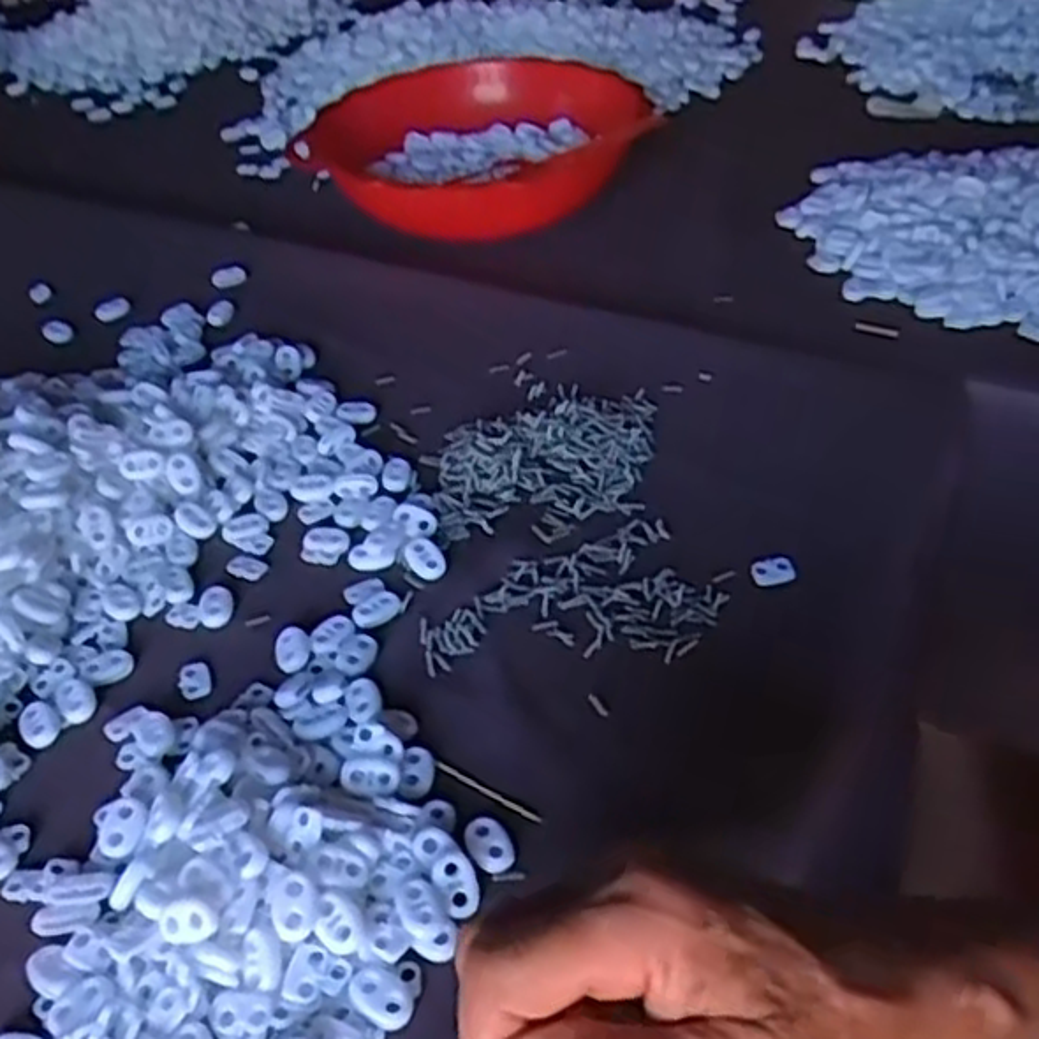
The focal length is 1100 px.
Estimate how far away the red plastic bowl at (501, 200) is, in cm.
80.5
